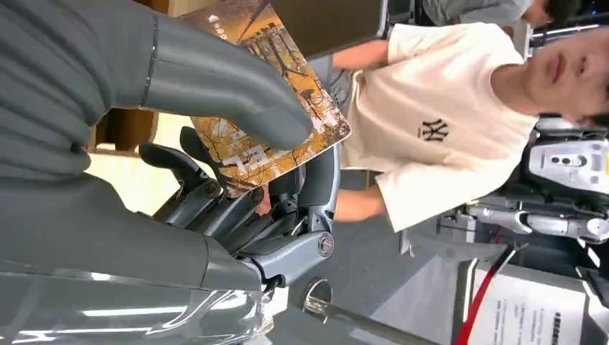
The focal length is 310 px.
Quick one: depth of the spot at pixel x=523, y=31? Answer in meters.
Roughly 2.192 m from the viewpoint.

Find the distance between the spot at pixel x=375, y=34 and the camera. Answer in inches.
Close to 7.5 in.

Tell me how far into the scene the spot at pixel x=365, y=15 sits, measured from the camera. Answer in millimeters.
I'd say 196 mm.

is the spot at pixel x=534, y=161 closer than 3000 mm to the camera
Yes.

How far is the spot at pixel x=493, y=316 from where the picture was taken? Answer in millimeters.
Estimated at 5433 mm.

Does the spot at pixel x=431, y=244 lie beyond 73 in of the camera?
Yes.

